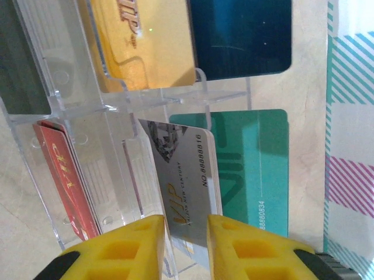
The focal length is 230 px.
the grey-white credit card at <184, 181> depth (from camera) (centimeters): 10.5
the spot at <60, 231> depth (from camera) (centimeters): 16.7
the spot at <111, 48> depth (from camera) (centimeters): 9.8
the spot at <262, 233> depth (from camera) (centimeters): 7.3
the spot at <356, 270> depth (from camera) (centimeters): 39.4
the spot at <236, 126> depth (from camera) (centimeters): 10.3
